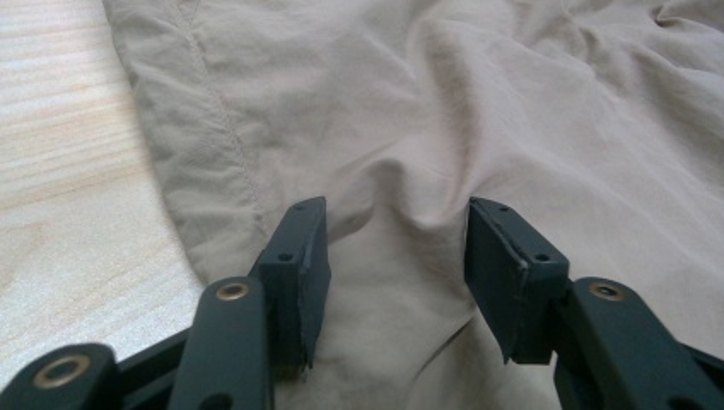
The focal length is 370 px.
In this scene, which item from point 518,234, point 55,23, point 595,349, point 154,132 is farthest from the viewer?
point 55,23

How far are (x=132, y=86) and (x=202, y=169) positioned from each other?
0.040 meters

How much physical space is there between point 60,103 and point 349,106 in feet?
0.324

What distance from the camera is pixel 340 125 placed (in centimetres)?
14.2

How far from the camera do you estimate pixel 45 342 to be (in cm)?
8.9

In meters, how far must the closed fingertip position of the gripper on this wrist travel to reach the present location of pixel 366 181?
0.019

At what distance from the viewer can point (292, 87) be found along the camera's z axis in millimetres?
137

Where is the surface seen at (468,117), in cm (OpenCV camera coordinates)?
(4.6, -3.8, 15.9)

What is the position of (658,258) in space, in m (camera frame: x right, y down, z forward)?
(0.127, 0.023, 0.158)

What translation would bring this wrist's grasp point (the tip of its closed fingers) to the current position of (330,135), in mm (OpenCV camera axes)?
(-21, -33, 24)

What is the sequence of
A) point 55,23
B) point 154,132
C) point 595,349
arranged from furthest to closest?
point 55,23 > point 154,132 > point 595,349

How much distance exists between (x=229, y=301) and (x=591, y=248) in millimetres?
141

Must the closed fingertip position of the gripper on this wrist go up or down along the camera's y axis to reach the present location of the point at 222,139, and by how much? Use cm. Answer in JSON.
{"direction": "up", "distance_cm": 2.8}

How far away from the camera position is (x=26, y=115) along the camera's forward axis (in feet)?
0.385

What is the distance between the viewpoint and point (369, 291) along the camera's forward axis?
0.328ft

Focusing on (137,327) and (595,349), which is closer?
(595,349)

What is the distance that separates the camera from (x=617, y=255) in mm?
151

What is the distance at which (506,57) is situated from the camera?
193 millimetres

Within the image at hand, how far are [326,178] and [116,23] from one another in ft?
0.303

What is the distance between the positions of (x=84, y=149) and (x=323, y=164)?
0.076 metres

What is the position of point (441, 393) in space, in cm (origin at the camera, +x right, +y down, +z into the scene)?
(1.9, 4.5, 8.8)

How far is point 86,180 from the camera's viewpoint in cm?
11.2

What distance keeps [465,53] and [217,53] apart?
0.371ft

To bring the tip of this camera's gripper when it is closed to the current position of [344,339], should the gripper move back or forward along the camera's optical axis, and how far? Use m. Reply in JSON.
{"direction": "back", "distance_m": 0.023}

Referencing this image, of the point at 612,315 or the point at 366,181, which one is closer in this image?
the point at 612,315

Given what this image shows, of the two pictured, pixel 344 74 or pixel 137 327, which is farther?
pixel 344 74

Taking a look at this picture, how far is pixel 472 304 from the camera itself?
3.96 inches
